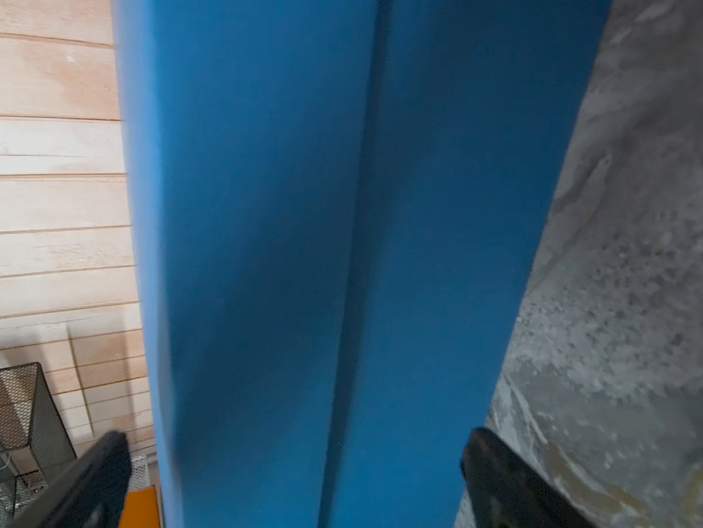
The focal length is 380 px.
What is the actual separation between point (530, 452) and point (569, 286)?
60 mm

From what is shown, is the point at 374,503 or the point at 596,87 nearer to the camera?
the point at 596,87

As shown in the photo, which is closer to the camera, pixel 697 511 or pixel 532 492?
pixel 532 492

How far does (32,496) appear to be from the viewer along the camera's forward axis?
64.3 cm

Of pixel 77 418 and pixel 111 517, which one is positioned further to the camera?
pixel 77 418

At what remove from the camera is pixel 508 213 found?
12.0cm

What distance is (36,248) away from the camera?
43.1 centimetres

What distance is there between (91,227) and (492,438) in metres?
0.514

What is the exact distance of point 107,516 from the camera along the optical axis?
8.2 centimetres

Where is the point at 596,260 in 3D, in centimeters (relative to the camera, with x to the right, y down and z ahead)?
(6.9, -0.2, 12.1)

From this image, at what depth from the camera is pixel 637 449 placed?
0.122m

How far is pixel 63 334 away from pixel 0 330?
0.256 feet

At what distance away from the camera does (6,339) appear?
49.6cm

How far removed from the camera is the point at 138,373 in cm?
66.7

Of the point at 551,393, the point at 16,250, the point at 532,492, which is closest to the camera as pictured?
the point at 532,492

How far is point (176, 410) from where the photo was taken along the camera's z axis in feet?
0.268

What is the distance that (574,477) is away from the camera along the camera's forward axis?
139 millimetres

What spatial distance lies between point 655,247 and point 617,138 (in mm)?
28

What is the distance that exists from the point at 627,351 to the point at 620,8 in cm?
8.5

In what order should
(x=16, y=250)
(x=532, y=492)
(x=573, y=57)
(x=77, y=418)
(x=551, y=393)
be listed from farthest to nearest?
(x=77, y=418)
(x=16, y=250)
(x=551, y=393)
(x=573, y=57)
(x=532, y=492)

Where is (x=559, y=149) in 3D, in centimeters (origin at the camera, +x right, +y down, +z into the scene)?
(6.0, -3.2, 12.1)

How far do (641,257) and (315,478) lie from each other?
10.6 cm

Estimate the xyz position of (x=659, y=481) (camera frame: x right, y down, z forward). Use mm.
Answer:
(81, 53, 119)
